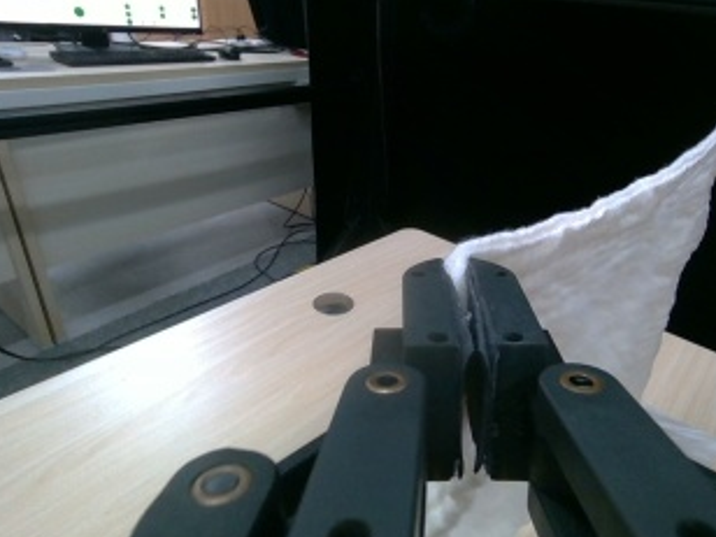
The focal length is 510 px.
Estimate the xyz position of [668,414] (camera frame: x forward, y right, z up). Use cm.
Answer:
(46.0, 30.1, -14.2)

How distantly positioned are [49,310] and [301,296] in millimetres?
1188

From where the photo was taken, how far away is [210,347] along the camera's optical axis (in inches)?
21.31

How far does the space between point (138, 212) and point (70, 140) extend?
0.29 m

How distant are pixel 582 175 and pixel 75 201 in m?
1.34

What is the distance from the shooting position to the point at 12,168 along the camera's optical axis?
1318 millimetres

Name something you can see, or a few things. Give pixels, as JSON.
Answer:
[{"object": "monitor", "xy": [89, 10]}]

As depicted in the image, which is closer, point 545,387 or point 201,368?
point 545,387

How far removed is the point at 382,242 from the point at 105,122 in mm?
710

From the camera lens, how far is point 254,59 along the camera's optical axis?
5.555ft

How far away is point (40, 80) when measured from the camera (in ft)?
4.03

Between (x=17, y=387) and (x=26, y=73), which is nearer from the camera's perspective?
(x=26, y=73)

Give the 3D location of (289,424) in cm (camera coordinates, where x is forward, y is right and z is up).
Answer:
(45.1, -5.9, -13.7)

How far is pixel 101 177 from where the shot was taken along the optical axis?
58.59 inches

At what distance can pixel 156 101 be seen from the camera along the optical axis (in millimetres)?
1210

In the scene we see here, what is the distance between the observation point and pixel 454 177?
1.42m

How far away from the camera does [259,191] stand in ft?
6.37

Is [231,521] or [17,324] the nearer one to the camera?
[231,521]
